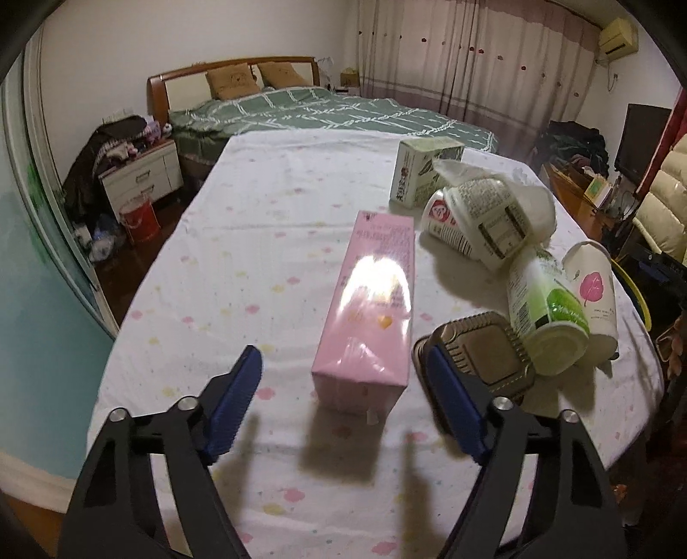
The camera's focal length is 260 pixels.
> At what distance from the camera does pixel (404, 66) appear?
227 cm.
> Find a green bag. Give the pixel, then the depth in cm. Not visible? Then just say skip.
skip
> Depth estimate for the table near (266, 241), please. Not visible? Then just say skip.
23 cm.
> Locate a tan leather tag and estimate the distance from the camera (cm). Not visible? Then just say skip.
skip
